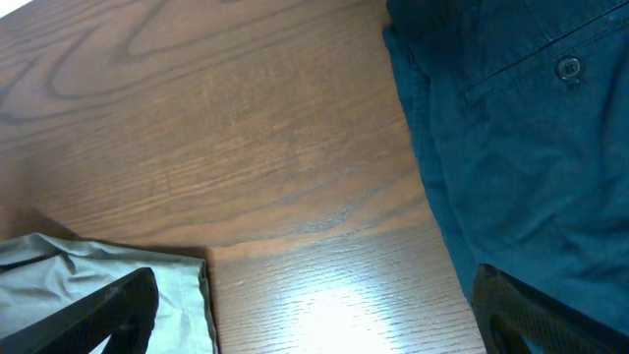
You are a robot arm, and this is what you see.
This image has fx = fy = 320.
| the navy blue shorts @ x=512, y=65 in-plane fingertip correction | 145 mm right and 49 mm up. |
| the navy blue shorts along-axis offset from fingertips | 172 mm. |
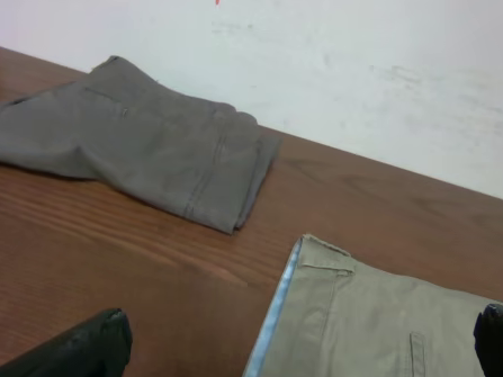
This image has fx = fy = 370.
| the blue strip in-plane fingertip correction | 35 mm left and 150 mm down. |
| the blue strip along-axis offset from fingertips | 110 mm. |
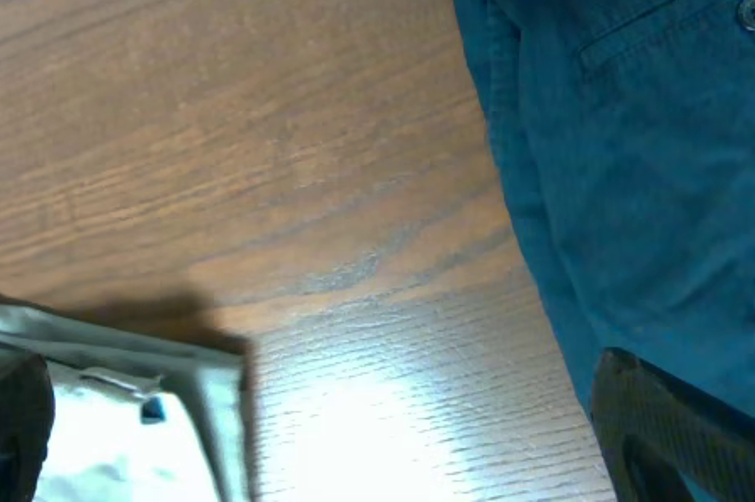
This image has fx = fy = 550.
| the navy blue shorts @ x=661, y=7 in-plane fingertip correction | 145 mm right and 49 mm up. |
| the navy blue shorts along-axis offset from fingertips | 172 mm. |
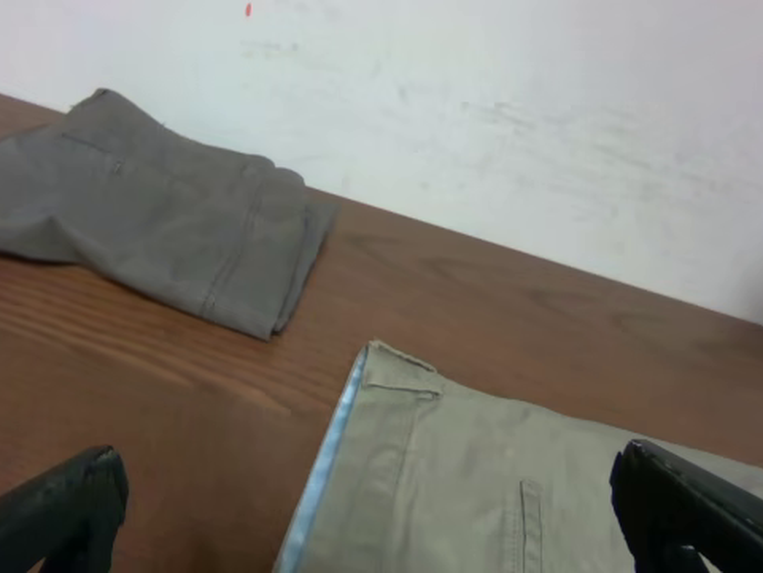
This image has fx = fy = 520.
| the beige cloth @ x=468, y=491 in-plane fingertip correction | 57 mm right and 166 mm down. |
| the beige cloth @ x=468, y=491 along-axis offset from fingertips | 147 mm. |
